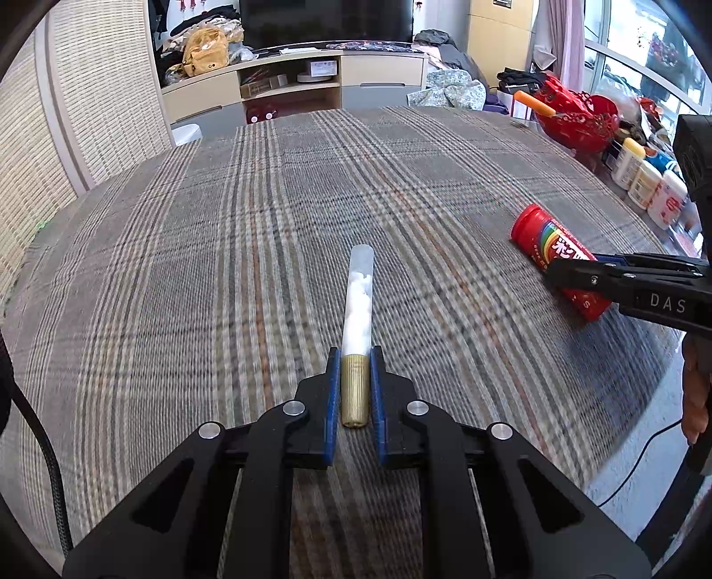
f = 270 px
- Does the gap between the lens and the low TV cabinet seen at [294, 87] exceed 500 mm?
- yes
- camera to the red candy tube seen at [540, 243] distance pls
Give it in millimeters.
- 155 mm
- Estimate depth: the orange stick seen at [534, 103]. Give it in millimeters.
- 341 mm
